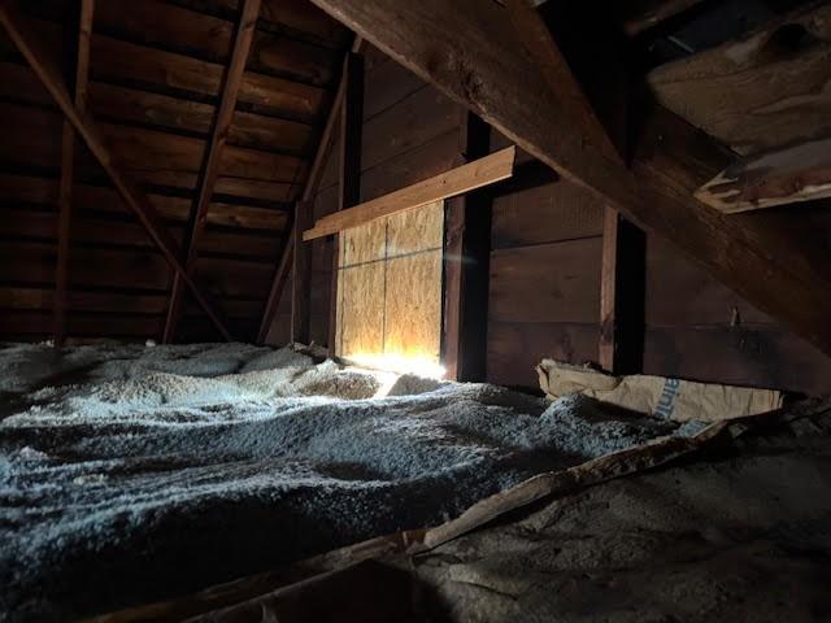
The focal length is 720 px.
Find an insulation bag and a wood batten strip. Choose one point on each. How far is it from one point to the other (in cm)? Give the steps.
Insulation bag: pixel (656, 393), depth ≈ 208.3 cm
Wood batten strip: pixel (422, 194), depth ≈ 286.7 cm
Offset in the image plane ≈ 97.7 cm
Depth offset = 286.7 - 208.3 = 78.4 cm
Distance = √(offset in the image plane² + depth offset²) = √(97.7² + 78.4²) = 125.3 cm
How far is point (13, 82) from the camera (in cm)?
346.0
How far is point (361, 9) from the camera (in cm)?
151.3
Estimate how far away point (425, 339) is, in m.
2.873
